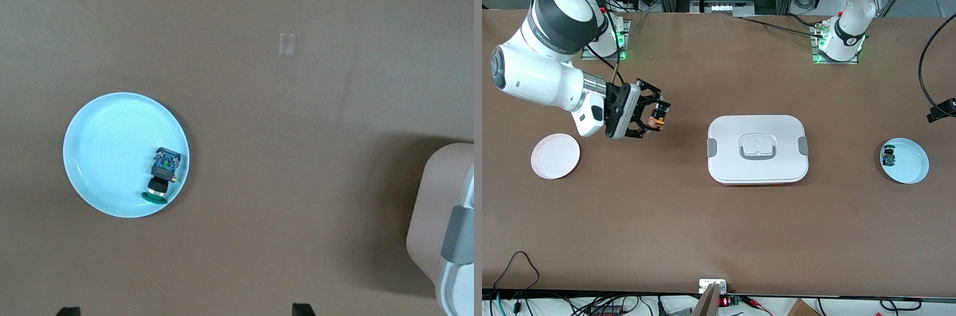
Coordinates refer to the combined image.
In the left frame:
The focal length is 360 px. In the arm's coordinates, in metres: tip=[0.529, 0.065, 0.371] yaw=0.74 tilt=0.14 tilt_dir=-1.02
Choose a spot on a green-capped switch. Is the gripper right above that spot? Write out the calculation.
Green-capped switch: at (164, 175)
Where the gripper would land: (211, 161)
Offset right in the picture ≈ -0.066 m
Offset up in the picture ≈ -0.013 m
Picture right, in the arm's axes = (cos(yaw), sin(yaw)) = (cos(0.74), sin(0.74)) = (0.738, 0.674)
Picture up, in the arm's axes = (-sin(yaw), cos(yaw)) = (-0.674, 0.738)
Move = offset right × picture right + offset up × picture up = -0.066 × (0.738, 0.674) + (-0.013) × (-0.674, 0.738) = (-0.040, -0.054) m
Target = tip + move = (0.529, 0.065) + (-0.040, -0.054) = (0.489, 0.011) m
Length of the move = √((-0.040)² + (-0.054)²) = 0.067 m
Lined up (within 0.02 m)? 0.067 ≥ 0.02, so no
